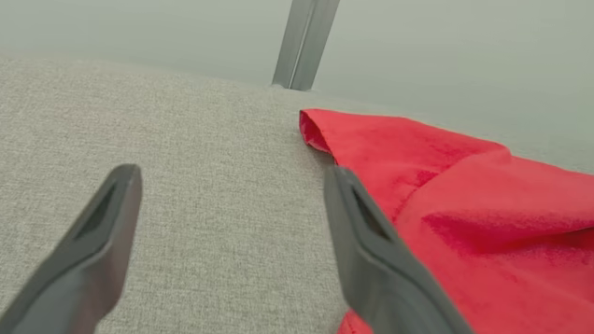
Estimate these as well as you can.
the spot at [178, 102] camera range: 0.39 m
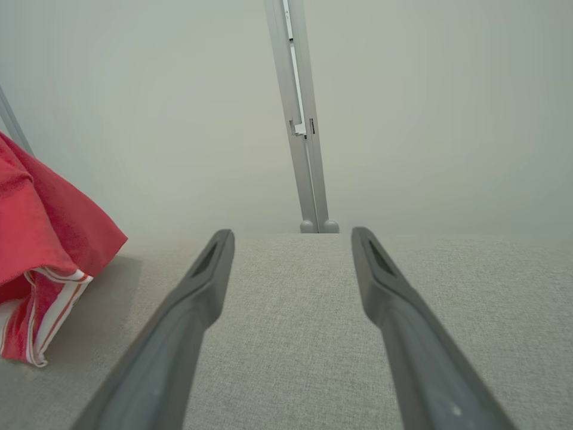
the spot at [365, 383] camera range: 0.23 m
